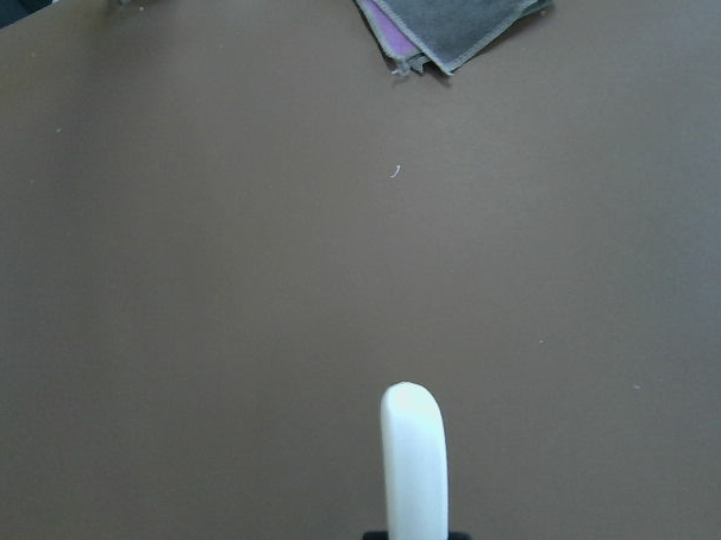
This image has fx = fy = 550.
Question: Looking from the camera, how much further away is the surface at x=305, y=2 than the surface at x=632, y=325, in inches? Leave out the unit.
Answer: 4.6

